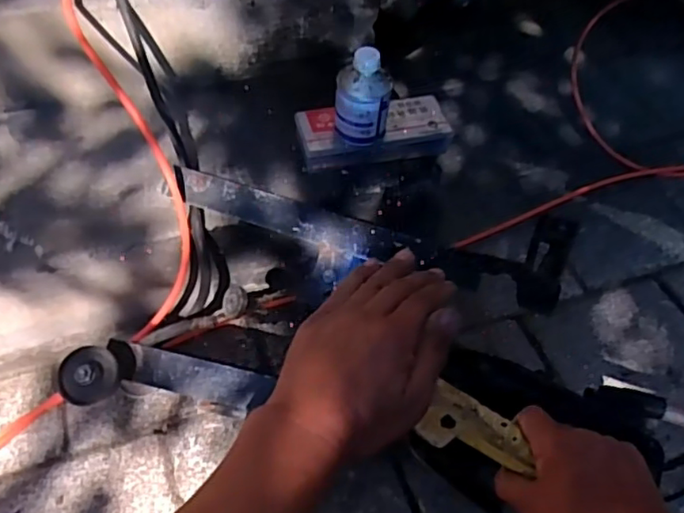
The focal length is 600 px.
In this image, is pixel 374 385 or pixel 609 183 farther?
pixel 609 183

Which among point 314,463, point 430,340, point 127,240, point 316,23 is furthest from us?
point 316,23

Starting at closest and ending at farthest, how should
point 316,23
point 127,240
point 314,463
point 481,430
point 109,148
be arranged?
point 314,463 < point 481,430 < point 127,240 < point 109,148 < point 316,23

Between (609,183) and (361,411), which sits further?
(609,183)

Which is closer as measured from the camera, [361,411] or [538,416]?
[361,411]

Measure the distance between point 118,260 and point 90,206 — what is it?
0.072 m

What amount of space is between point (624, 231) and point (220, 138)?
652 millimetres

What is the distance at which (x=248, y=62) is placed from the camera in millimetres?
831

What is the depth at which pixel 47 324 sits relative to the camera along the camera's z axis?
0.720 m

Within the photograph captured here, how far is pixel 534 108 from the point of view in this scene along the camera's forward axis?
112.5cm

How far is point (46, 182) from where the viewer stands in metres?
0.697

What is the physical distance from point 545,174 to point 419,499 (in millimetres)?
586

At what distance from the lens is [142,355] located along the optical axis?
24.70 inches

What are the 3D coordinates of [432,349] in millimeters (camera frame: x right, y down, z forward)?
(61, 63, 402)

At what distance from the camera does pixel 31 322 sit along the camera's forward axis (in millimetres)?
703

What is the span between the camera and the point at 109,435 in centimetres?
70.5

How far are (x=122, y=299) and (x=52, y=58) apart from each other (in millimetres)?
305

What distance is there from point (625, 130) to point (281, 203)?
2.464ft

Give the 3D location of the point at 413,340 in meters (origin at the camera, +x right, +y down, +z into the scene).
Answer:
(0.049, 0.057, 0.406)

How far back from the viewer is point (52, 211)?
2.212ft

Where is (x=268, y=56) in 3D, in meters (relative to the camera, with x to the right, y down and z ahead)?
(-0.102, -0.278, 0.832)

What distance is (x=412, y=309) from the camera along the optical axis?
1.391ft

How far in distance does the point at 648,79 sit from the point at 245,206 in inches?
36.41
